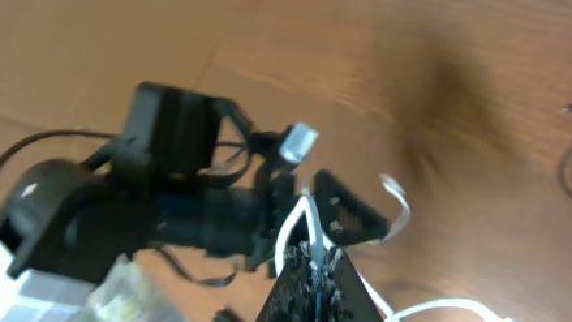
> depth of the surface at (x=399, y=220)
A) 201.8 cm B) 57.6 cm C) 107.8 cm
B)
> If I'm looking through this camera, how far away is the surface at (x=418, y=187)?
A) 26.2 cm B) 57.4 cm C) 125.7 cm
B)
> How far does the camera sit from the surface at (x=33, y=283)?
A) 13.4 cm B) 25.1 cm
B)
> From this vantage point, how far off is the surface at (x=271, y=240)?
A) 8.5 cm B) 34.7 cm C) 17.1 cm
B)
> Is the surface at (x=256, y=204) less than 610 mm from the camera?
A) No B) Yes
B)
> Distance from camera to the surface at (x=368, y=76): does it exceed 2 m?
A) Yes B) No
B)
